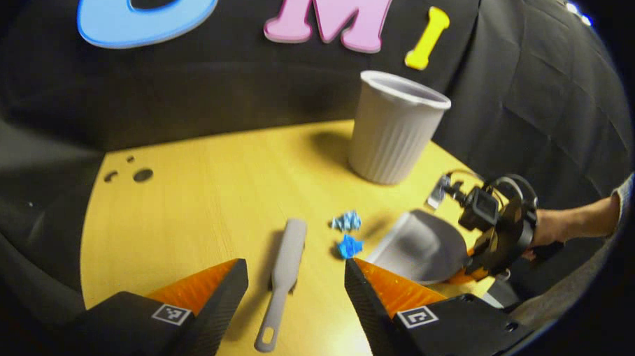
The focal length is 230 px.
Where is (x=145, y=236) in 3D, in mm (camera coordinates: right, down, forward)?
(-323, 138, 321)

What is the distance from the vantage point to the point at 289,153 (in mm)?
608

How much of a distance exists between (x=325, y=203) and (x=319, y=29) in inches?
18.85

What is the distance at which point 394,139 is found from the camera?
47.5cm

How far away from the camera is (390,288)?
10.6 centimetres

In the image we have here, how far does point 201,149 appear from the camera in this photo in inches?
21.49

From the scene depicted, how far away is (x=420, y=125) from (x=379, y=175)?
18.2cm

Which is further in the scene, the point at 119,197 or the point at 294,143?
the point at 294,143

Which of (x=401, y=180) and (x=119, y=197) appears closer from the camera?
(x=119, y=197)

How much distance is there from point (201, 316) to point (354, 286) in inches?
3.60

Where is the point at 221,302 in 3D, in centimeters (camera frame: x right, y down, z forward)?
(-4.6, 7.3, 8.9)

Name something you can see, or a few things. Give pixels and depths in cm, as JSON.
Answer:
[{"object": "broom", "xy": [284, 276], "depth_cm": 27.8}]

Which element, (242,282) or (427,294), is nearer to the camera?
(427,294)

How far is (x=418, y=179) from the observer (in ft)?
2.079

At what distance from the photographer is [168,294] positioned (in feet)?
0.268

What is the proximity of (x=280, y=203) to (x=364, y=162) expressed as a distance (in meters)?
0.242

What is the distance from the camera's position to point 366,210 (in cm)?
49.9

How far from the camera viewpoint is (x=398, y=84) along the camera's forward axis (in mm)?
552
